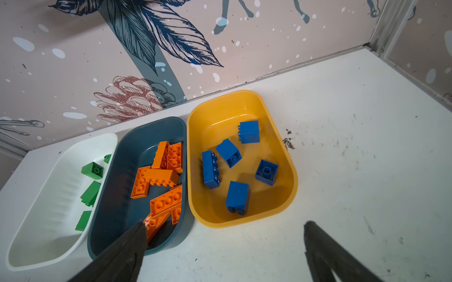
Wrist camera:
Cropping steadily from the right border, which object starts losing pixels first: the orange brick @ (176, 148) or the blue brick @ (267, 169)?
the blue brick
Suppose a pointer is wrongly resting on the orange brick @ (176, 148) instead of the blue brick @ (267, 169). To fix it, should it slide right or left in the picture?
right
If the robot must leave behind whichever item appears nearer the bottom of the photo, which of the orange brick @ (176, 148) or the blue lego @ (237, 199) does it take?
the orange brick
